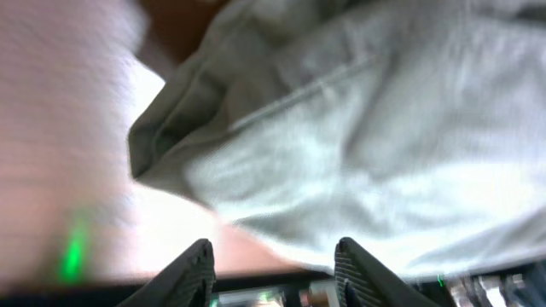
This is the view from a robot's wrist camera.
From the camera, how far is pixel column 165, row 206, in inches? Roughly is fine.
6 inches.

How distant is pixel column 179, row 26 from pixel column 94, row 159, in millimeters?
Straight line: 72 millimeters.

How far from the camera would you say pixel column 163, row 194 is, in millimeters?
Looks like 144 millimeters.

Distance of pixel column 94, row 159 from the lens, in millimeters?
Maybe 113 millimeters.

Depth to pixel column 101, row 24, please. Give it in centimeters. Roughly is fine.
7 centimeters or so.

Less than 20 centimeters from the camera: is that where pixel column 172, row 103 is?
yes

